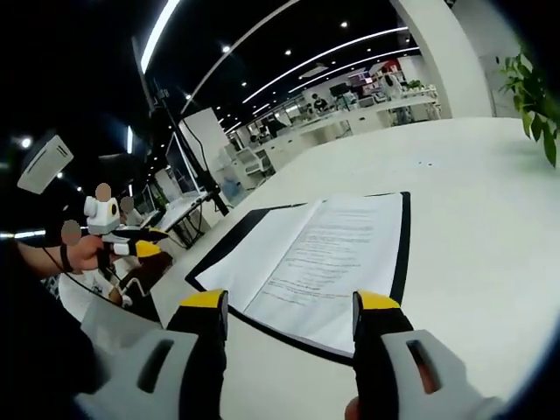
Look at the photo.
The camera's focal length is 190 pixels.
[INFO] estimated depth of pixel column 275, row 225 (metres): 0.45
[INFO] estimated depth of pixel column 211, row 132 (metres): 4.16
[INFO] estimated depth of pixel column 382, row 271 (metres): 0.20
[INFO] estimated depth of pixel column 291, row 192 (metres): 0.61
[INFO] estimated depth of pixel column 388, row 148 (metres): 0.56
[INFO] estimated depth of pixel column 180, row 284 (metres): 0.41
